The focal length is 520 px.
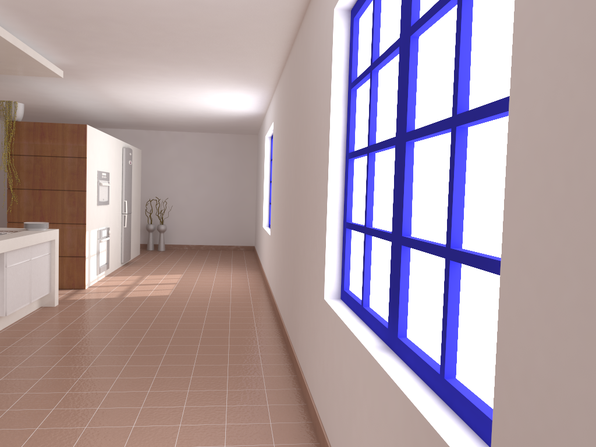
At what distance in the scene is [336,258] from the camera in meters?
2.60

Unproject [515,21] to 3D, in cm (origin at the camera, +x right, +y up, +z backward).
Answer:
(36, 34, -87)

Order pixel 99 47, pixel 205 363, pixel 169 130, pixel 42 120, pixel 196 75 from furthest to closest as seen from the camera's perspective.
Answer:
pixel 169 130, pixel 42 120, pixel 196 75, pixel 99 47, pixel 205 363

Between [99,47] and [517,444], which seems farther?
[99,47]

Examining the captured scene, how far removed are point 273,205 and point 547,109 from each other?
17.5 feet

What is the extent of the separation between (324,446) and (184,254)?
806cm

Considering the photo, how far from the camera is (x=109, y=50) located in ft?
15.5

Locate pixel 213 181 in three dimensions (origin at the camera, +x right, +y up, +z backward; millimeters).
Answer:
(-1816, 905, -11066)

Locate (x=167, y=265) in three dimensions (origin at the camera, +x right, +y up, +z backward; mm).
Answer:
(-2155, -699, -8549)

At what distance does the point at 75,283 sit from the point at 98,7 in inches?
147

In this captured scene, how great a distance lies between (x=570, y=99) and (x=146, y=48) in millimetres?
4474

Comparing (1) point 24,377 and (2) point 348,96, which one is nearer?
(2) point 348,96

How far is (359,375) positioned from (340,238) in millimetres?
876

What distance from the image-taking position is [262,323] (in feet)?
16.1

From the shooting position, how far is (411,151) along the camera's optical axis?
1678mm

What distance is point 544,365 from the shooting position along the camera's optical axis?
30.0 inches

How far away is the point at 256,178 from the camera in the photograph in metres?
11.2

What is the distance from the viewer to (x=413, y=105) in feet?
5.48

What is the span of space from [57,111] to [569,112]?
9.16 m

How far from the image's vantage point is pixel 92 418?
2.76 meters

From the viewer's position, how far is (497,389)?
893 millimetres

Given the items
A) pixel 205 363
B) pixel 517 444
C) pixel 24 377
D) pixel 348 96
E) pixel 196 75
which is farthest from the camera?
pixel 196 75

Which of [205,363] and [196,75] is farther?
[196,75]
